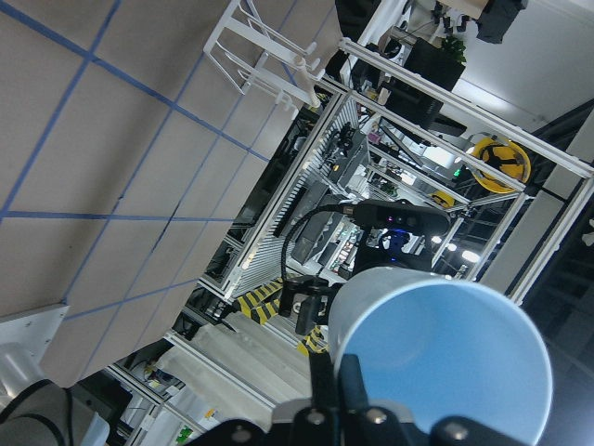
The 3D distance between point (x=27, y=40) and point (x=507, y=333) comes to 54 centimetres.
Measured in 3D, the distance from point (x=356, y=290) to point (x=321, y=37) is 122 centimetres.
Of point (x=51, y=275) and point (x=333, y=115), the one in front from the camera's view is point (x=51, y=275).
